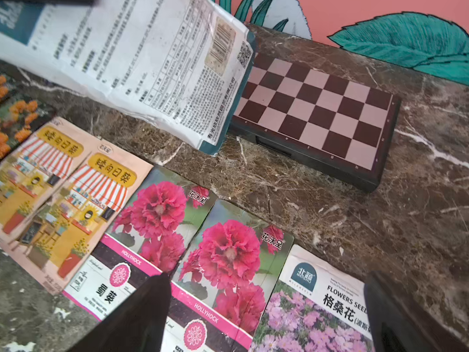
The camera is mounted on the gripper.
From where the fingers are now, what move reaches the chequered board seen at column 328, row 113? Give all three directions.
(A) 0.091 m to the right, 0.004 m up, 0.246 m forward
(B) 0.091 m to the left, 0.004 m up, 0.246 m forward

(A)

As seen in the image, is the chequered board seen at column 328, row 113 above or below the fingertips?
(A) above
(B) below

(A)

